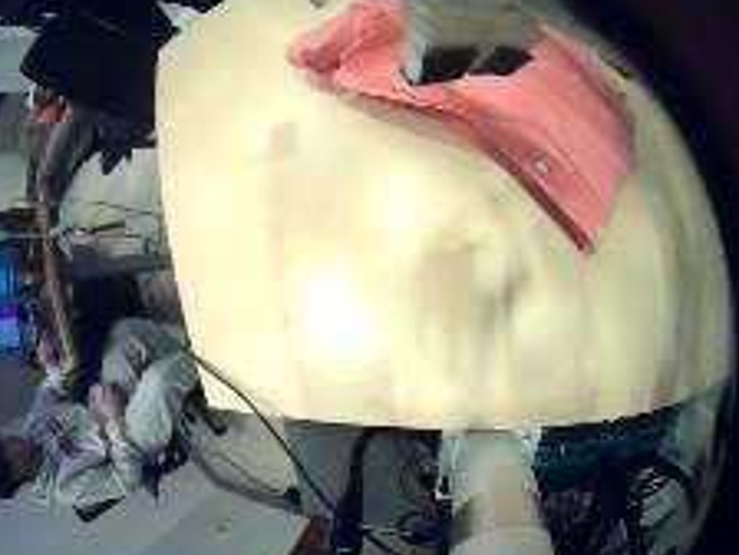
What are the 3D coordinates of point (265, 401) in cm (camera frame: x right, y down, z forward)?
(-14.1, 17.1, 29.3)

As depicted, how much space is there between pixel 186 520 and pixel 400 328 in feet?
6.43

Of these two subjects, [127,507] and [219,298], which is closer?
[219,298]

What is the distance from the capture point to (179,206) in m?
0.31

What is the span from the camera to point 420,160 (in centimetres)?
24.6

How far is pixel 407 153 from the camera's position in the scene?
24.8 cm

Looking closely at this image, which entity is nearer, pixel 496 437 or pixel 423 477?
pixel 496 437

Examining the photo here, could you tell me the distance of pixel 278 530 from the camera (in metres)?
0.91

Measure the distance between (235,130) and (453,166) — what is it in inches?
10.32

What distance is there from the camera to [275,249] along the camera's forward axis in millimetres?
279

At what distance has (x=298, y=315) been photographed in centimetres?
27.7

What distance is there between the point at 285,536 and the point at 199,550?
0.56m

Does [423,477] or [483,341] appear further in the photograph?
[423,477]

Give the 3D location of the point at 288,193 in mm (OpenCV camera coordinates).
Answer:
(-85, -99, 273)

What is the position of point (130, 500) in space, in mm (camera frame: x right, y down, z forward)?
(-1606, 1495, 674)

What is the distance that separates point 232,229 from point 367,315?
202mm

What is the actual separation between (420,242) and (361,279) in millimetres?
68

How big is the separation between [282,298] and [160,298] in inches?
64.85

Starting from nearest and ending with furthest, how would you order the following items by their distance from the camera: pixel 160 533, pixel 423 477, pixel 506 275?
pixel 506 275 → pixel 423 477 → pixel 160 533

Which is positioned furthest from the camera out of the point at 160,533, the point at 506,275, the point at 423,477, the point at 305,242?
the point at 160,533

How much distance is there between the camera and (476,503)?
159 mm

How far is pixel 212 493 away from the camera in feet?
3.55

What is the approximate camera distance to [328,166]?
10.36 inches
